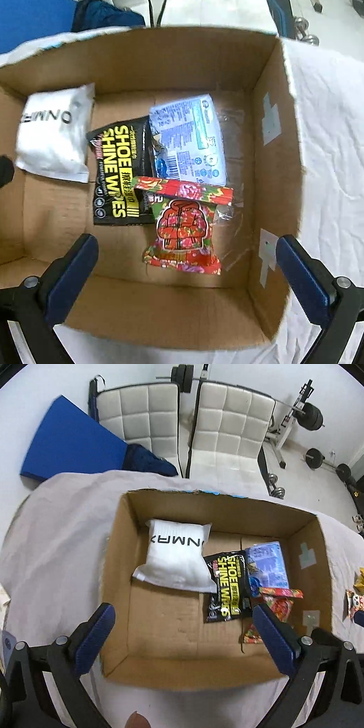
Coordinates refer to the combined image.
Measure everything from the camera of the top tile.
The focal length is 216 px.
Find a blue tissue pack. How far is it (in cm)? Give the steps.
Position in the image: (188, 143)
Endpoints: (165, 152), (221, 137)
Size in pixels = sqrt((221 - 165)^2 + (152 - 137)^2) = 58 px
Physical size ≈ 5.8 cm
Depth = focal length * physical size / size in pixels = 216 * 5.8 / 58 = 21.6 cm
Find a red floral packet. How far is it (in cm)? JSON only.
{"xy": [184, 234], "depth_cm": 19.6}
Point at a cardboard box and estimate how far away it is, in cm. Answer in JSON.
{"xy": [275, 132], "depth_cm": 17.6}
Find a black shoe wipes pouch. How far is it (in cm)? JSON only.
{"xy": [117, 174], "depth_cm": 23.2}
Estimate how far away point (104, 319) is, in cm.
14.7
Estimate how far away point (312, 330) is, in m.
0.211
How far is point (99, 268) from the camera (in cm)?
23.7
